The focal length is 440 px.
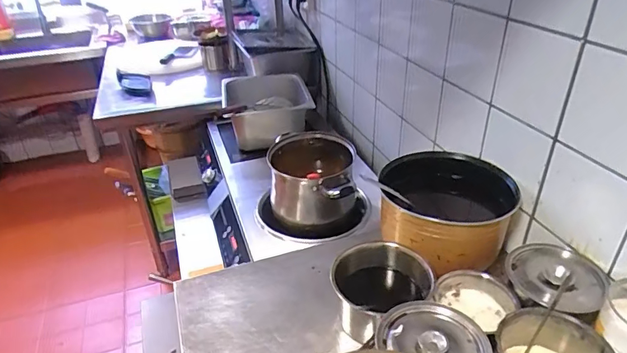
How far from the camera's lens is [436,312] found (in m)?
0.583

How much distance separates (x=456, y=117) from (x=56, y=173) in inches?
89.64

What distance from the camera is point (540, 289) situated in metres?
0.638

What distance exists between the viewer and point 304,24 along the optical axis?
5.506 ft

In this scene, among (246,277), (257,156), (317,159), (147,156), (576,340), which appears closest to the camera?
(576,340)

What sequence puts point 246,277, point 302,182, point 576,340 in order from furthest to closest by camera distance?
1. point 302,182
2. point 246,277
3. point 576,340

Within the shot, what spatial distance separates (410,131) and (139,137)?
6.045ft

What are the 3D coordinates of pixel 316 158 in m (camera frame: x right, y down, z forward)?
(0.008, -0.044, 1.113)

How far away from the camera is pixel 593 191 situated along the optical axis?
0.637 metres

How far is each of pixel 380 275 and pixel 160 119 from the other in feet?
3.133

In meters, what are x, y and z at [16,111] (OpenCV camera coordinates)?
(-1.614, -0.355, 2.408)

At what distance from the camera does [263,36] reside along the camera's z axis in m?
1.488

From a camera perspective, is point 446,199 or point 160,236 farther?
point 160,236

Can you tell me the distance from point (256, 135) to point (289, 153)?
0.258 meters

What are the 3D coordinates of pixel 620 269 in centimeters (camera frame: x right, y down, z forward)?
(42.3, 12.8, 61.0)

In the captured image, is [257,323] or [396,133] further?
[396,133]

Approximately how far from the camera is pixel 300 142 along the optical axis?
41.51 inches

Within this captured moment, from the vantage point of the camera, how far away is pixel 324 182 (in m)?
0.925

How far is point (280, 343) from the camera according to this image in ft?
2.266

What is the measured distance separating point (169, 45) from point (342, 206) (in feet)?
4.142

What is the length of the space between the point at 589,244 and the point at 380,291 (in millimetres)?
324

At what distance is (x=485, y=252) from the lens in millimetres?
724

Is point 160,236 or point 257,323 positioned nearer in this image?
point 257,323
